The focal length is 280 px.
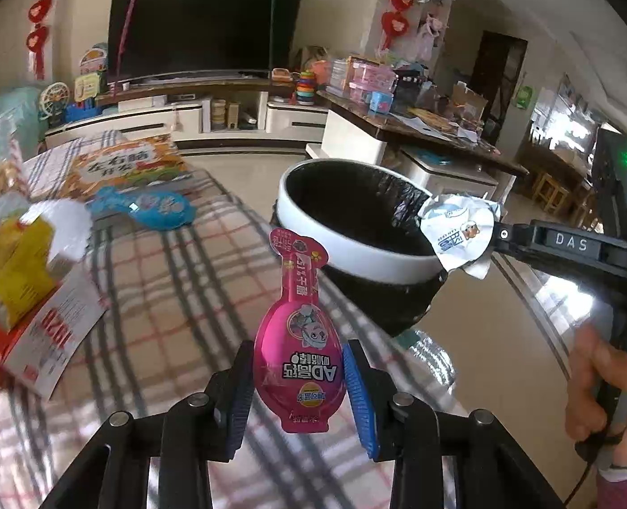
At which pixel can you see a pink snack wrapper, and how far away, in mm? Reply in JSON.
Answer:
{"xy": [299, 352], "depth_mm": 99}

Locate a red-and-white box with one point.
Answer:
[47,338]

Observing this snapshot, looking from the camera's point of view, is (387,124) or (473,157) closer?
(387,124)

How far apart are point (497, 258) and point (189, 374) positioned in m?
1.56

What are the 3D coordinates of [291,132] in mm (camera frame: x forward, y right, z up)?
(1614, -129, 772)

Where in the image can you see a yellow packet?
(18, 262)

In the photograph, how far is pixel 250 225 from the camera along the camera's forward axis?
0.23m

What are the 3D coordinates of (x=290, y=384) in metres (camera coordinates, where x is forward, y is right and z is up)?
(0.091, -0.008, -0.047)

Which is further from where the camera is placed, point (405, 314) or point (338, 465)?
point (405, 314)

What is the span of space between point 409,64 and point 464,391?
64.02 inches

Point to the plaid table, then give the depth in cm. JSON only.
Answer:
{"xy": [172, 312], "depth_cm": 15.8}

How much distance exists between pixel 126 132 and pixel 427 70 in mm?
1861

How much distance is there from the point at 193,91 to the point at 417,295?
168.3 centimetres

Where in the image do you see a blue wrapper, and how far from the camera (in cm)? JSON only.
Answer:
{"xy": [150, 209], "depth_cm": 21.0}

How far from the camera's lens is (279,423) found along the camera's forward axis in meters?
0.13

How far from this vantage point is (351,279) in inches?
8.82

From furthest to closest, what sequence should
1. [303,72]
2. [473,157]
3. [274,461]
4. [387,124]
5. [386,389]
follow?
[303,72], [473,157], [387,124], [274,461], [386,389]

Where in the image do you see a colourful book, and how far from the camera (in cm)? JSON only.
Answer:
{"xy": [127, 169], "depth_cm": 25.8}

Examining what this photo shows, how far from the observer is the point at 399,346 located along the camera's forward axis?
0.546 ft

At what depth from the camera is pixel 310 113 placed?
5.067ft

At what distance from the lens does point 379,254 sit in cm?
20.6

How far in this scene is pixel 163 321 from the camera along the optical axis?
153 mm

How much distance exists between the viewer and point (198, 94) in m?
1.39
